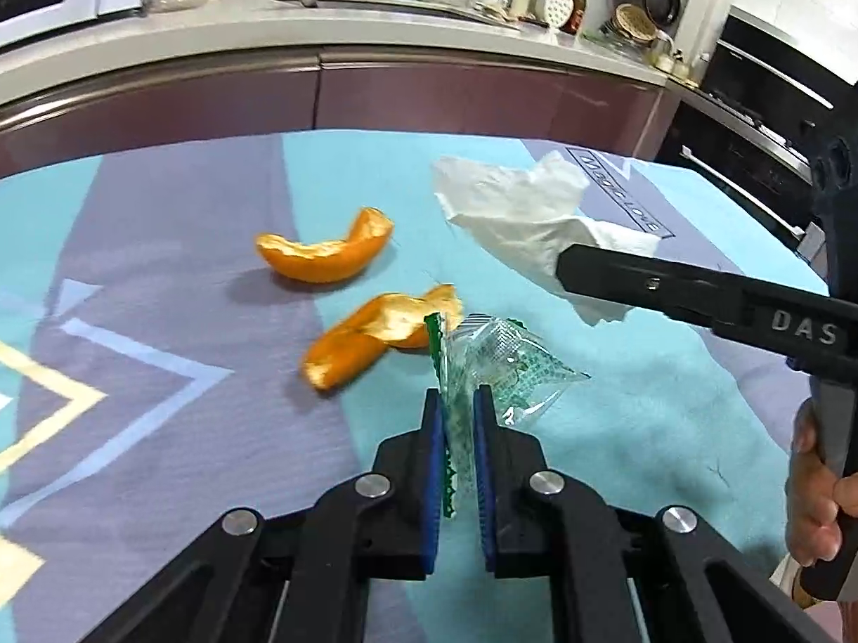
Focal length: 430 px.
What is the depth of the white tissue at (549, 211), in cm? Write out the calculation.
Physical span ≈ 4.8 cm
Endpoints: (509, 265), (581, 170)
Span in the image = √((581 - 509)² + (265 - 170)²) = 119 px
Depth = focal length × physical span / span in the image = 430 × 4.8 / 119 = 17.3 cm
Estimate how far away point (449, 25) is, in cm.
65.4
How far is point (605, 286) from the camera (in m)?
0.149
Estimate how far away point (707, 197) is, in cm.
54.4
